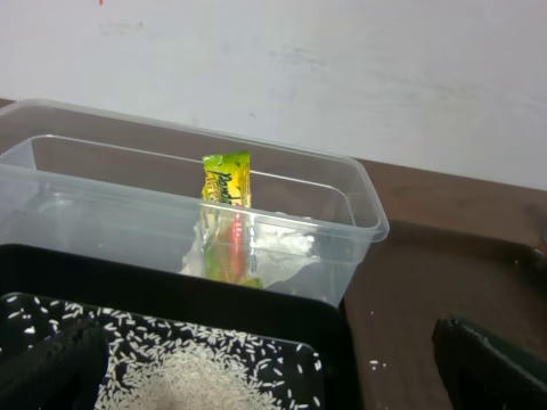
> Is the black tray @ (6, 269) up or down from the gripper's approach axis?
Down
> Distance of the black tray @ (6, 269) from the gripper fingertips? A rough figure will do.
Around 10 inches
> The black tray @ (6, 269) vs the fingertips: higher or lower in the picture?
Higher
